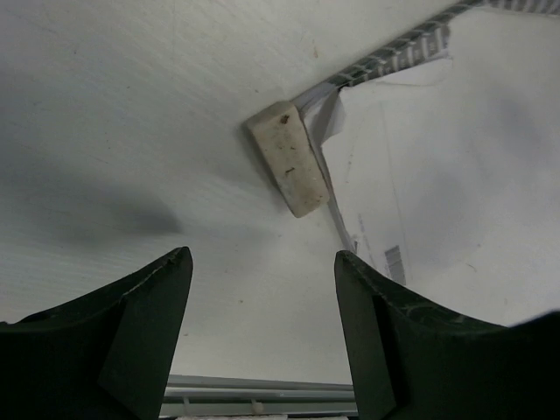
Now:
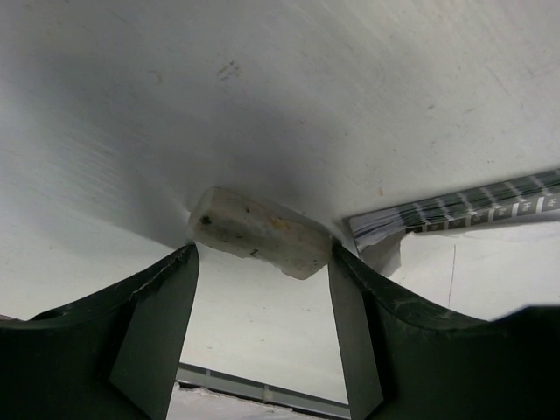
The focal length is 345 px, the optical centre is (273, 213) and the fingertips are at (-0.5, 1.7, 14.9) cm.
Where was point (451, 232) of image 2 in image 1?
[372, 83]
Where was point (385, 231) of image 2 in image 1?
[323, 95]
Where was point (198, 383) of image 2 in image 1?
[177, 414]
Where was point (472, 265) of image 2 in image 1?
[398, 124]
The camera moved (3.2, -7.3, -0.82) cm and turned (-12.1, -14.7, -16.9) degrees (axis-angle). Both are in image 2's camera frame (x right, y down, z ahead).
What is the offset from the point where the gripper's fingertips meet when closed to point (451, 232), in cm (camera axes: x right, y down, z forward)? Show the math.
In image 1: (372, 83)
Lens distortion: small
Corrected for the turn = (372, 83) rotated by (12.1, 14.7, 16.9) degrees = (552, 26)
Parallax in y = 26 - 232 = -206 px
Pixels from centre = 26 - 213 = -187 px
Depth = (focal length * move down - pixels from centre * move ahead) / parallax = (345 * (-7.3) - (-187) * (-0.82)) / (-206) = (-2518.5 - 153.34) / (-206) = -2671.84 / (-206) = 13.0 cm
Right of the camera = (x - centre x) * depth / focal length = (451 - 273) * 13.0 / 345 = 6.7 cm
Down from the camera = (y - centre y) * depth / focal length = (232 - 213) * 13.0 / 345 = 0.7 cm
Offset = (right, down, depth) - fingertips = (6.7, 0.7, 13.0) - (-0.5, 1.7, 14.9) = (7.2, -1.0, -1.9) cm
Would the fingertips close on that exact spot? no
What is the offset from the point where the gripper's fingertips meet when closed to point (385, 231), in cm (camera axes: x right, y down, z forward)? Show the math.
In image 1: (323, 95)
Lens distortion: small
Corrected for the turn = (323, 95) rotated by (12.1, 14.7, 16.9) degrees = (481, 30)
Parallax in y = 30 - 231 = -201 px
Pixels from centre = 30 - 213 = -183 px
Depth = (focal length * move down - pixels from centre * move ahead) / parallax = (345 * (-7.3) - (-183) * (-0.82)) / (-201) = (-2518.5 - 150.06) / (-201) = -2668.56 / (-201) = 13.3 cm
Right of the camera = (x - centre x) * depth / focal length = (385 - 273) * 13.3 / 345 = 4.3 cm
Down from the camera = (y - centre y) * depth / focal length = (231 - 213) * 13.3 / 345 = 0.7 cm
Offset = (right, down, depth) - fingertips = (4.3, 0.7, 13.3) - (-0.5, 1.7, 14.9) = (4.8, -1.0, -1.6) cm
Would the fingertips close on that exact spot? no
